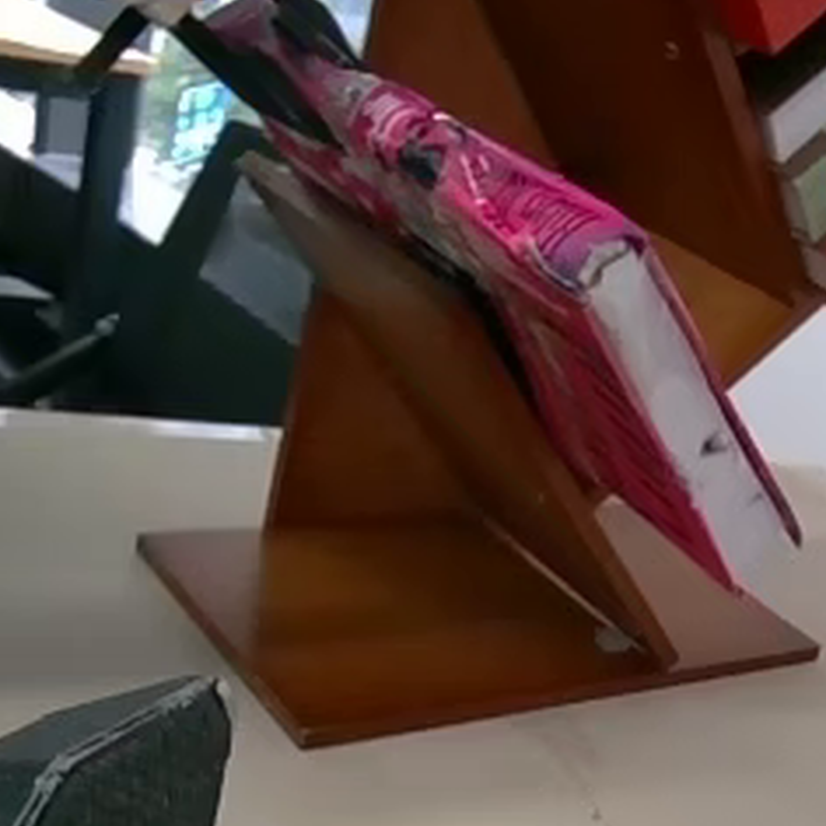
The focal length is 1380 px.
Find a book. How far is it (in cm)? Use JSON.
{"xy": [530, 250], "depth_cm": 36.1}
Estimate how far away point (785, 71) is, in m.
0.48
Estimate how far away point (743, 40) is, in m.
0.45
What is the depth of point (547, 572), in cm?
65.5
